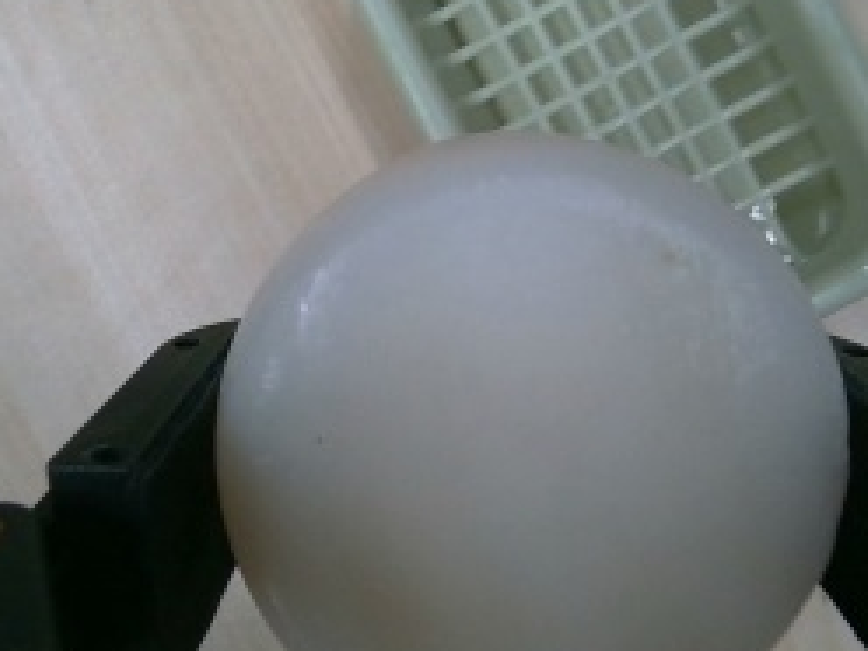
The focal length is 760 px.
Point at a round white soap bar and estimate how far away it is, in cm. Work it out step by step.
Position in the image: (533, 407)
Endpoints: (218, 432), (845, 432)
Apparent size = 845 - 218 = 627 px
True size ~ 6.4 cm
Depth = focal length * true size / apparent size = 760 * 6.4 / 627 = 7.8 cm
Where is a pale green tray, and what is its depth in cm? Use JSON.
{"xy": [617, 19], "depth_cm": 16.6}
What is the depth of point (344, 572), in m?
0.076
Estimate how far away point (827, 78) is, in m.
0.150
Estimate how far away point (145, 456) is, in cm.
6.8
